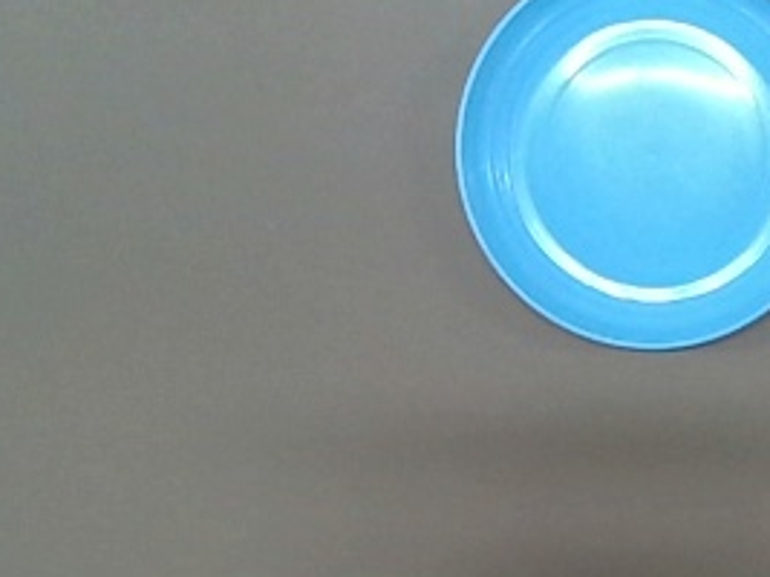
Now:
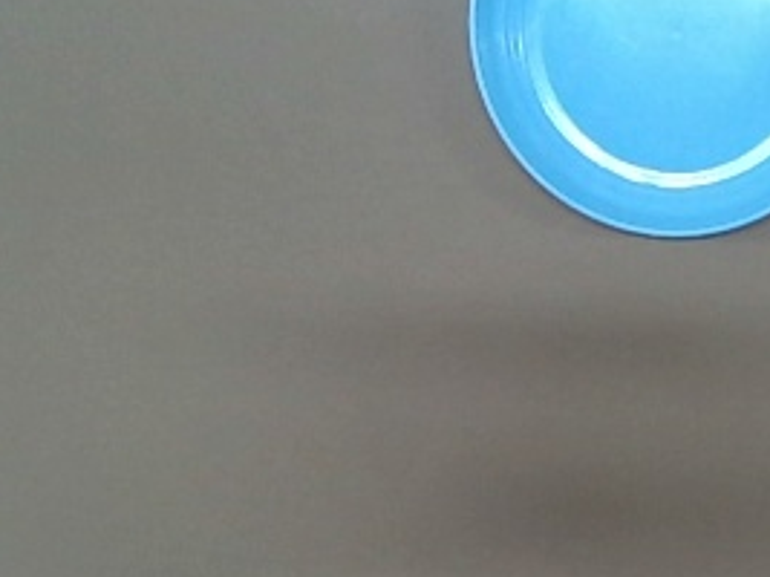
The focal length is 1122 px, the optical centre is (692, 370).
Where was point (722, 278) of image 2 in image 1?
[706, 386]
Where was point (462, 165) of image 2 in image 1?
[454, 287]
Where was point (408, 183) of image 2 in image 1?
[402, 305]
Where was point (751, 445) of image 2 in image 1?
[741, 549]
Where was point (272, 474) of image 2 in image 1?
out of view
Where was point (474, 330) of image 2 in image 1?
[468, 444]
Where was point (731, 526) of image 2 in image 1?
out of view
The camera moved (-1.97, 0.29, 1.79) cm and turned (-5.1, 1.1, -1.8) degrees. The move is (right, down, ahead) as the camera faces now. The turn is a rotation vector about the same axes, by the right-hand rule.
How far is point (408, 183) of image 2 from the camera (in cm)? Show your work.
In image 1: (402, 305)
Lens distortion: small
Corrected for the turn = (402, 305) rotated by (5.1, -1.1, 1.8) degrees = (380, 194)
Parallax in x = 380 - 408 = -28 px
Pixels from centre = 380 - 692 = -312 px
Depth = (focal length * move right - pixels from centre * move ahead) / parallax = (1122 * (-1.97) - (-312) * 1.79) / (-28) = (-2210.34 - (-558.48)) / (-28) = -1651.86 / (-28) = 59.0 cm
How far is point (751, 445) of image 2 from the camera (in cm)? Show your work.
In image 1: (741, 549)
Lens distortion: small
Corrected for the turn = (741, 549) rotated by (5.1, -1.1, 1.8) degrees = (715, 449)
Parallax in x = 715 - 751 = -36 px
Pixels from centre = 715 - 692 = 23 px
Depth = (focal length * move right - pixels from centre * move ahead) / parallax = (1122 * (-1.97) - 23 * 1.79) / (-36) = (-2210.34 - 41.17) / (-36) = -2251.51 / (-36) = 62.5 cm
